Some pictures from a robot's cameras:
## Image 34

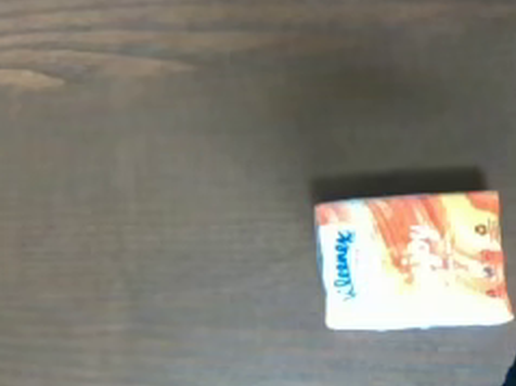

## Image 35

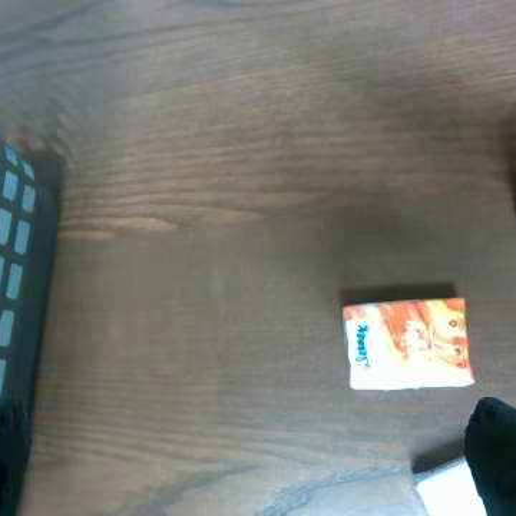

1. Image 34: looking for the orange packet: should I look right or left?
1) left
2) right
2
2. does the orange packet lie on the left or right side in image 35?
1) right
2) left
1
